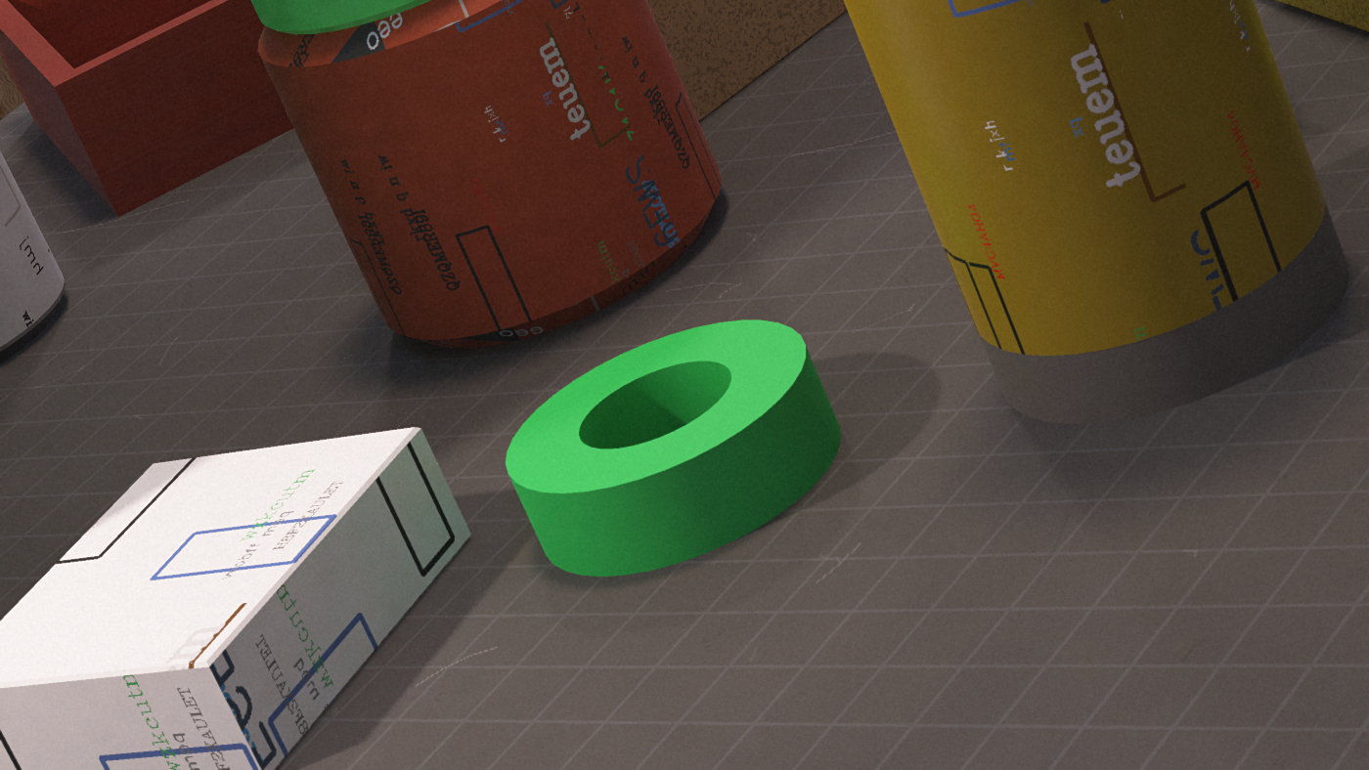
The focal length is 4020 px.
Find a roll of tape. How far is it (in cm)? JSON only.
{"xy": [674, 449], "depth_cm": 75.8}
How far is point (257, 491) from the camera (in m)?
0.797
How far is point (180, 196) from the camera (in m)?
1.075
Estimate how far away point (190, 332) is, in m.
0.978
